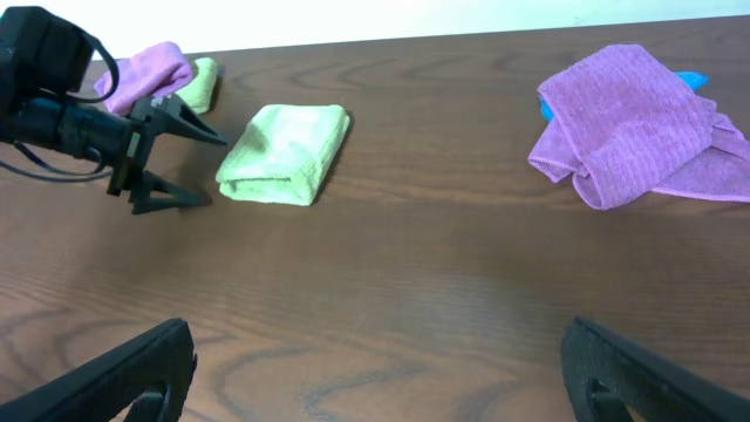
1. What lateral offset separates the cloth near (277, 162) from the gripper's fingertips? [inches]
4.8 inches left
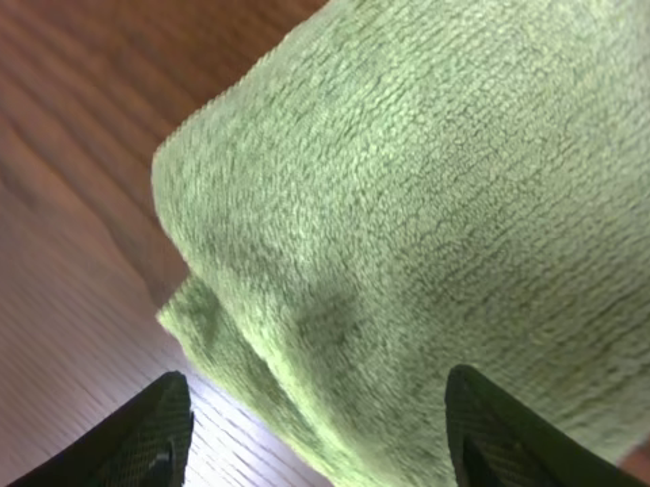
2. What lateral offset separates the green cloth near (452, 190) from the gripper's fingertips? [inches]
1.6 inches right
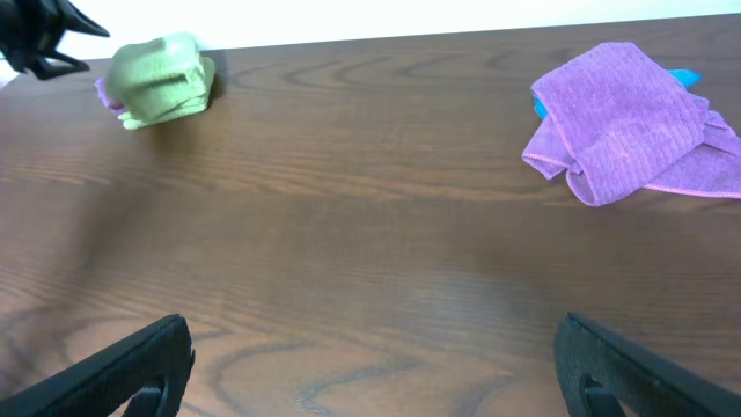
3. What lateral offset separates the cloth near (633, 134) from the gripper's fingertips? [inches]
10.7 inches right
